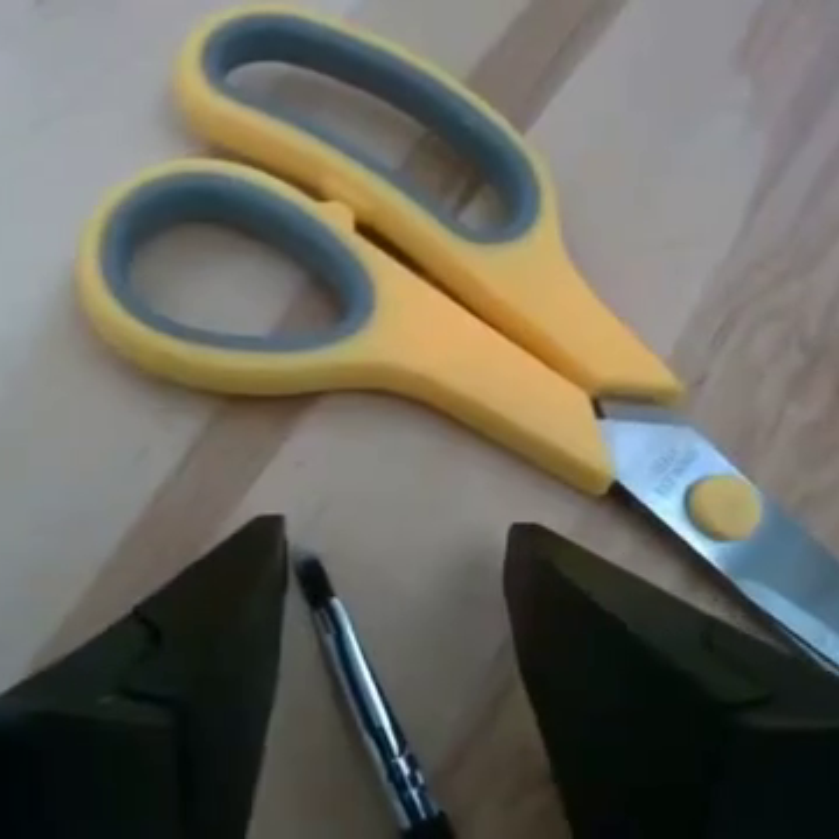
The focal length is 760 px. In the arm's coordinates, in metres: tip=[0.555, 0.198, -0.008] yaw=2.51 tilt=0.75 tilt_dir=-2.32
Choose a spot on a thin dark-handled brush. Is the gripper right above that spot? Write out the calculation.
Thin dark-handled brush: pixel (350, 677)
Spot straight below the gripper: (400, 550)
Error right in the picture ≈ -0.008 m
Error up in the picture ≈ -0.018 m
Picture right, in the arm's axes = (cos(yaw), sin(yaw)) = (cos(2.51), sin(2.51)) = (-0.807, 0.590)
Picture up, in the arm's axes = (-sin(yaw), cos(yaw)) = (-0.590, -0.807)
Move = error right × picture right + error up × picture up = -0.008 × (-0.807, 0.590) + (-0.018) × (-0.590, -0.807) = (0.017, 0.010) m
New position = tip + move = (0.555, 0.198) + (0.017, 0.010) = (0.572, 0.208) m
Length of the move = √(0.017² + 0.010²) = 0.01972 m
Lined up (within 0.02 m)? 0.01972 < 0.02, so yes
